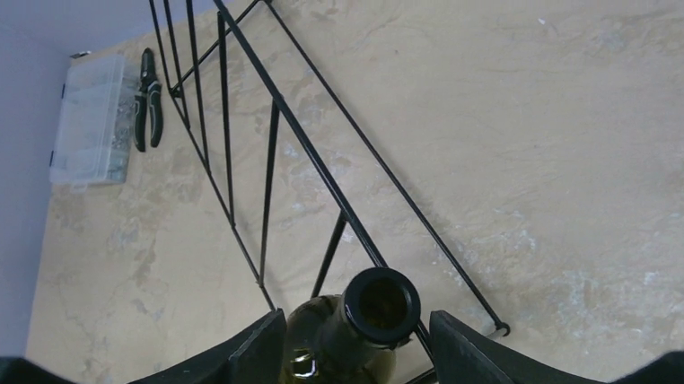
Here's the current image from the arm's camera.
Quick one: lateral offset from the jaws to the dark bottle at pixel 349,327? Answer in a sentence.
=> In the left-right direction, the dark bottle at pixel 349,327 is displaced from the claw by 3 millimeters left.
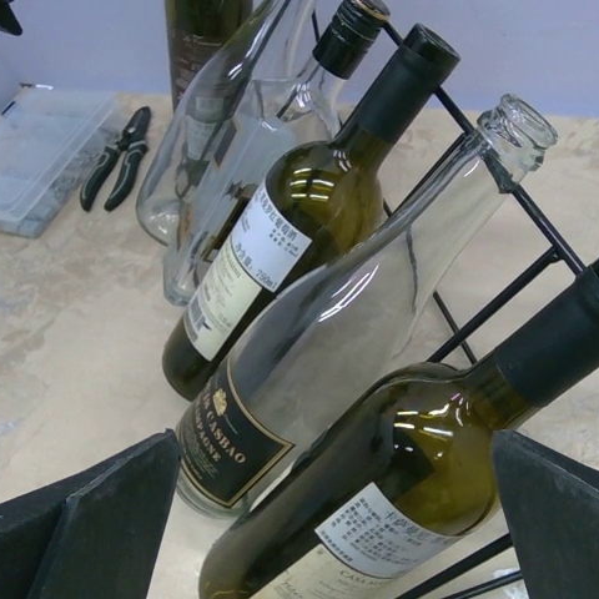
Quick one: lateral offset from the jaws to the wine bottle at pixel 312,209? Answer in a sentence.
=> In the left-right direction, the wine bottle at pixel 312,209 is displaced from the claw by 12 millimeters left.
